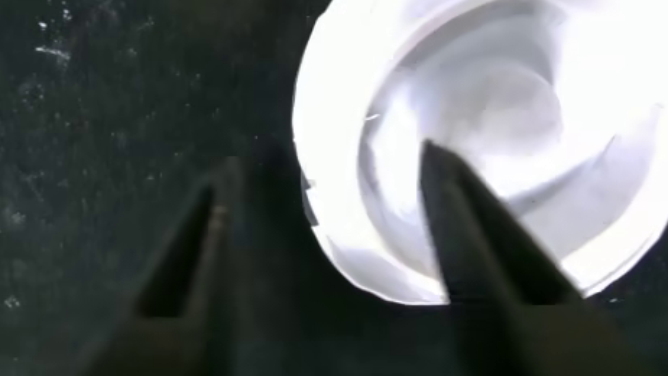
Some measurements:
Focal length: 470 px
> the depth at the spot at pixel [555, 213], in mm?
Its depth is about 135 mm.
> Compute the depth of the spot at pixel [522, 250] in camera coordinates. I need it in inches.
3.3 in.
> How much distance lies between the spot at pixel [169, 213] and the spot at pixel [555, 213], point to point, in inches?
Straight line: 4.5 in.
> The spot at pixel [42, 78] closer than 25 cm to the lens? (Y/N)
Y
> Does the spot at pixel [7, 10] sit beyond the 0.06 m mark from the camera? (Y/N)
Y
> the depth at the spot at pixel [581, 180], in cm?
The spot at pixel [581, 180] sits about 13.3 cm away.
